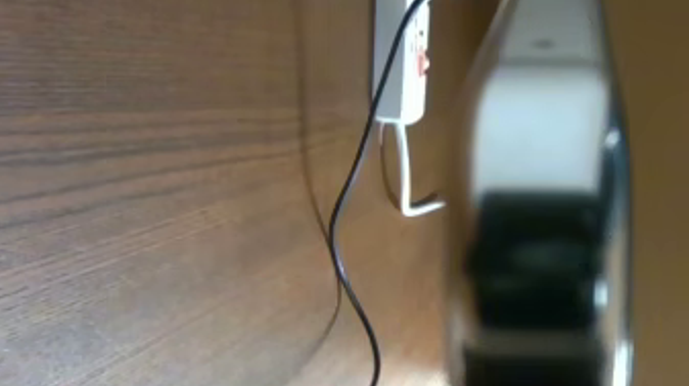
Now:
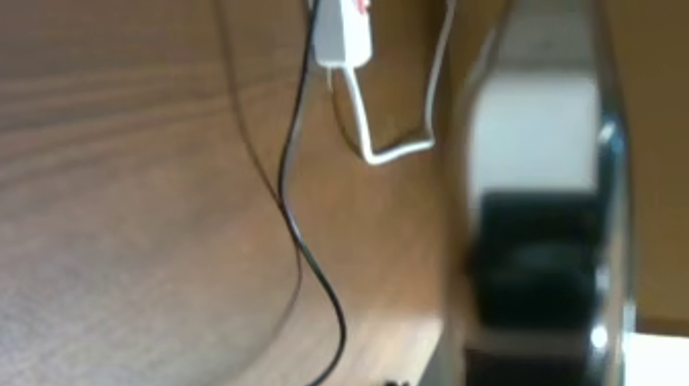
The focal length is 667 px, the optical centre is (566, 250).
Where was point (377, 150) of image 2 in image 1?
[413, 203]
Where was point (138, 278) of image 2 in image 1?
[186, 306]
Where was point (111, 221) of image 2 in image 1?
[173, 249]
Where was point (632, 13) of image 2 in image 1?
[672, 100]
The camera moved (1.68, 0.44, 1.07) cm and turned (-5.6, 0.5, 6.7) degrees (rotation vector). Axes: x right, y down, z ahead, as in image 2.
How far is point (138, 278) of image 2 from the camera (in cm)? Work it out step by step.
Same point in image 1: (186, 306)
Lens distortion: small
Without the rotation = (186, 306) rotated by (5.6, -0.5, -6.7) degrees = (186, 285)
Disparity in x = 186 - 138 = 48 px
Pixels from centre = 186 - 566 = -380 px
Depth = (focal length * move right - pixels from centre * move ahead) / disparity = (667 * 1.68 - (-380) * 1.07) / 48 = (1120.56 - (-406.6)) / 48 = 1527.16 / 48 = 31.8 cm
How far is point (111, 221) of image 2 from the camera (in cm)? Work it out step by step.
Same point in image 1: (173, 249)
Lens distortion: small
Without the rotation = (173, 249) rotated by (5.6, -0.5, -6.7) degrees = (163, 230)
Disparity in x = 163 - 111 = 52 px
Pixels from centre = 163 - 566 = -403 px
Depth = (focal length * move right - pixels from centre * move ahead) / disparity = (667 * 1.68 - (-403) * 1.07) / 52 = (1120.56 - (-431.21)) / 52 = 1551.77 / 52 = 29.8 cm
